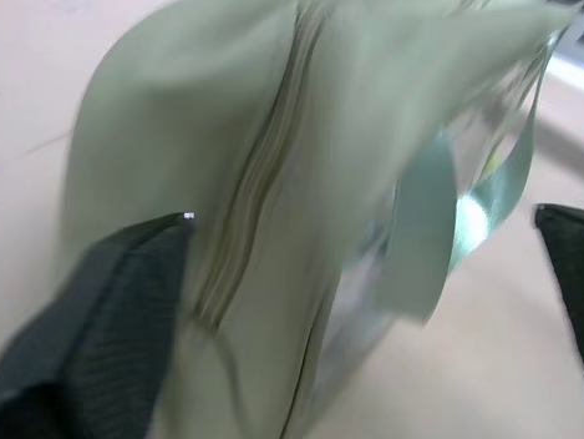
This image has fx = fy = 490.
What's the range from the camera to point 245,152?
roughly 112 mm
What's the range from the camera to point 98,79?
roughly 112 mm
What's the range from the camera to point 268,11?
roughly 107 mm
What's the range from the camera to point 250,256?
roughly 120 mm
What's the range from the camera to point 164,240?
roughly 88 mm
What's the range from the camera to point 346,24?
roughly 103 mm
